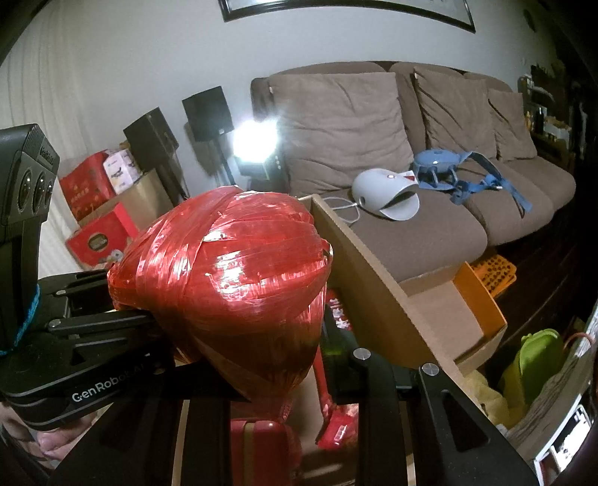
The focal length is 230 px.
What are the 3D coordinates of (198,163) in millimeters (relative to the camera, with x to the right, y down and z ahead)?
(-496, -442, 1080)

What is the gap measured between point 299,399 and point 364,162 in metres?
0.777

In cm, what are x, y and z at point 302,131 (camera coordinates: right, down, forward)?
(3.4, -42.5, 76.4)

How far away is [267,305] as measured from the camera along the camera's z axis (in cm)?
6.8

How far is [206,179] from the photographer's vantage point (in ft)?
3.731

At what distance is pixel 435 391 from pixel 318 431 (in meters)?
0.209

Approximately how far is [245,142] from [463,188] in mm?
738

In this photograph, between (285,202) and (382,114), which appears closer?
(285,202)

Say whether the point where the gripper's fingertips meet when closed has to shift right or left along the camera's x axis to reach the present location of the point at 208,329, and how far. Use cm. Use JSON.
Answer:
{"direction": "left", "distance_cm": 2.7}

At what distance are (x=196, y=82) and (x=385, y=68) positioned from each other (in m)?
0.914

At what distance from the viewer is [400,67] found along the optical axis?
759 millimetres

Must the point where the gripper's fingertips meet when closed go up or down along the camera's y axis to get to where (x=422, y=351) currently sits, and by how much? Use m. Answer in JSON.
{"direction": "down", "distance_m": 0.047}

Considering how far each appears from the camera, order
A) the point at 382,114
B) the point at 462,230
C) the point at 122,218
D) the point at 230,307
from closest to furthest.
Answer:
1. the point at 230,307
2. the point at 462,230
3. the point at 122,218
4. the point at 382,114

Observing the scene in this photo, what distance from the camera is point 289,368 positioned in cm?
8.1

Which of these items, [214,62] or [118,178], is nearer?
[118,178]

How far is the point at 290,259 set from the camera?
78 millimetres

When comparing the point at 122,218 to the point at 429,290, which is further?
the point at 122,218

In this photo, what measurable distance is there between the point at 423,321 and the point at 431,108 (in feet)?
3.547

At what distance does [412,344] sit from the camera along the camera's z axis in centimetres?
16.5

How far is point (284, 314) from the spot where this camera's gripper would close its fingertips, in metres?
0.059

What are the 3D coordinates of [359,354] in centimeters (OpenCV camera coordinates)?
(2.4, 3.9, 7.5)

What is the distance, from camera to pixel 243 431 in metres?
0.146

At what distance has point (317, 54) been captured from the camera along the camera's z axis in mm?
827

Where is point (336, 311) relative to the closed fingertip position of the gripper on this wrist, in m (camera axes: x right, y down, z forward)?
(0.059, 0.051, 0.175)

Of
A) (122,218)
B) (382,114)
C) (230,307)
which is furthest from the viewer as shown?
(382,114)

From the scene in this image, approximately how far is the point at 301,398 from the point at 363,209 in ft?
1.885

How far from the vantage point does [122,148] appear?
0.727m
